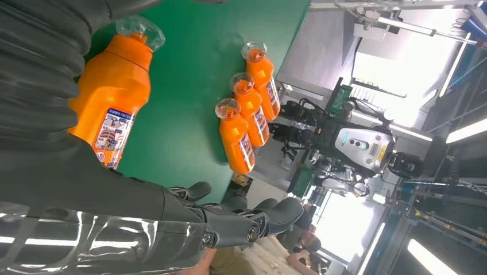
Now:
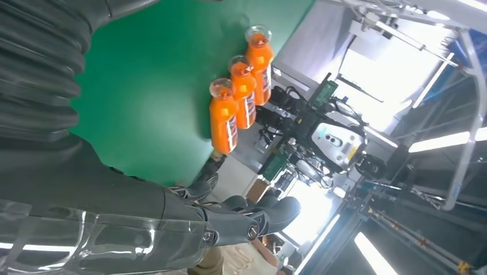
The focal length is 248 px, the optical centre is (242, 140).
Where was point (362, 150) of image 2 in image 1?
[392, 149]
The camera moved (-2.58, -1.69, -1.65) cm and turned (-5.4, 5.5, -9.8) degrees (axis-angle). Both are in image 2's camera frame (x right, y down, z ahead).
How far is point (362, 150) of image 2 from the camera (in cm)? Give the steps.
Match in image 1: (392, 149)
Lens distortion: small
With the camera's turn undone = (392, 149) rotated by (5.4, -5.5, 9.8) degrees = (359, 148)
Parallax in x = 359 - 362 = -3 px, too small to triangulate
Depth ≈ 179.6 cm
